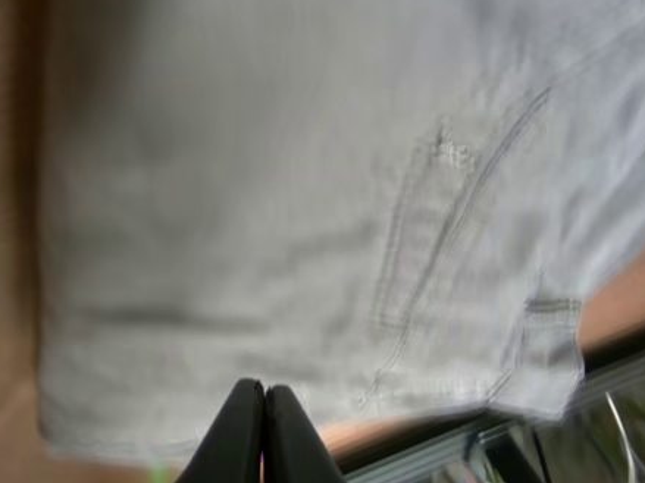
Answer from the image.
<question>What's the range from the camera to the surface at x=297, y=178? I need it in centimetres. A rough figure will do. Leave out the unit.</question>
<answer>14</answer>
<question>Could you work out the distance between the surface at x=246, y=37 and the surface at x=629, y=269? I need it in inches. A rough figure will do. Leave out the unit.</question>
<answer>11</answer>
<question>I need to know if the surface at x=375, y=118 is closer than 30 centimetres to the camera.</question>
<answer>Yes.</answer>
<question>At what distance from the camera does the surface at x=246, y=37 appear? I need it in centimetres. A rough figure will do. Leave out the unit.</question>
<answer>11</answer>
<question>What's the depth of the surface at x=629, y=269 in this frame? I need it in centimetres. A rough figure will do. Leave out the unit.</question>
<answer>31</answer>
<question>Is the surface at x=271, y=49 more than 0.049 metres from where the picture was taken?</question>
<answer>Yes.</answer>
